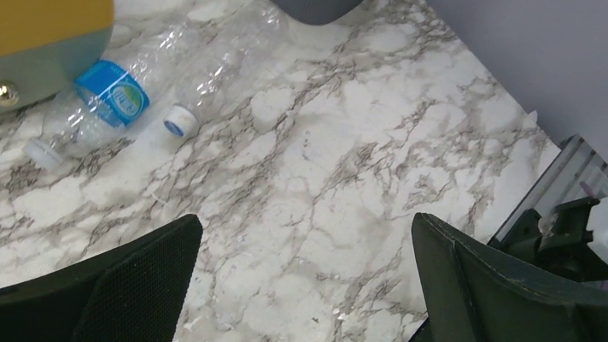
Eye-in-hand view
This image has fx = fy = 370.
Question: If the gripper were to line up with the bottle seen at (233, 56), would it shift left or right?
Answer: Hmm, left.

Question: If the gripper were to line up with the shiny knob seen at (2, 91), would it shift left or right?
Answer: Hmm, left.

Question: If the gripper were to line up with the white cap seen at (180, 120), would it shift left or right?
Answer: Hmm, left.

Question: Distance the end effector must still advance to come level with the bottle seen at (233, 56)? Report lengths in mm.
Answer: Looks like 361mm.

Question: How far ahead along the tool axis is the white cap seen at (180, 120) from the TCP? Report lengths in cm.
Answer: Close to 21.8cm.

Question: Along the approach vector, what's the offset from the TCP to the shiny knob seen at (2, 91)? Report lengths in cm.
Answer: 19.2cm or so.

